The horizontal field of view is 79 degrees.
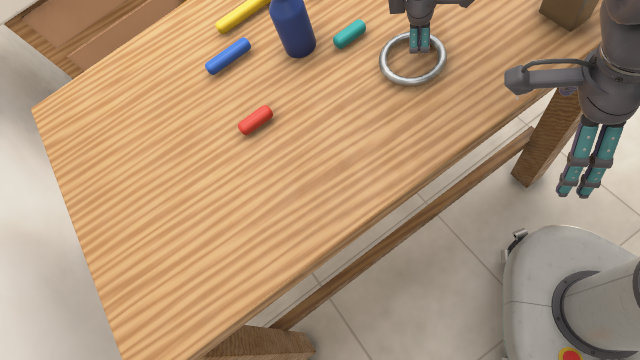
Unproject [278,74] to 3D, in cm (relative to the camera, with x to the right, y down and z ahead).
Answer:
(-7.0, -17.9, 65.3)

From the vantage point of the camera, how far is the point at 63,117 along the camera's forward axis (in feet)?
2.388

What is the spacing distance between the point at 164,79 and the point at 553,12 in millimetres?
645

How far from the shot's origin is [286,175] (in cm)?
57.3

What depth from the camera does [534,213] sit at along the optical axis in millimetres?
1218

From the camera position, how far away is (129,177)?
637mm

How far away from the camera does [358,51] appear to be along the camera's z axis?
0.634m

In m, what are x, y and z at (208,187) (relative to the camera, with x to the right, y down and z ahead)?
(-0.172, 0.012, 0.595)

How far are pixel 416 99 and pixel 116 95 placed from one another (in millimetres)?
544

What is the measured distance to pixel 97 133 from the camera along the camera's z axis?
69.2cm

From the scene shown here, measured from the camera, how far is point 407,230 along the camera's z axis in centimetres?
104.4

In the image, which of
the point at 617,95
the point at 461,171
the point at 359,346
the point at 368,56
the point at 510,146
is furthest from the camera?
the point at 461,171

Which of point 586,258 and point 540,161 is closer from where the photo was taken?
point 586,258

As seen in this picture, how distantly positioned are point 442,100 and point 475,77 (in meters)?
0.060

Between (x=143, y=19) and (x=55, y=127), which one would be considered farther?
(x=143, y=19)

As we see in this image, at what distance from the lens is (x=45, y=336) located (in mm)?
770

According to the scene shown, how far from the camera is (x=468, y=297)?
1.166m

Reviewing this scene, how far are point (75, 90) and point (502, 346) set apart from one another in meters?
1.237

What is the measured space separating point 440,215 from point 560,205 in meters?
0.363

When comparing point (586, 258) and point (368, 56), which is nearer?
point (368, 56)

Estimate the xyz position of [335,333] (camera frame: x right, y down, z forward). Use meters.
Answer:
(0.049, 0.481, 1.209)

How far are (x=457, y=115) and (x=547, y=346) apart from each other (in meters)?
0.634

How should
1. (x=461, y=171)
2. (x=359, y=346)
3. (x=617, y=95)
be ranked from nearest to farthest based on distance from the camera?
(x=617, y=95)
(x=359, y=346)
(x=461, y=171)
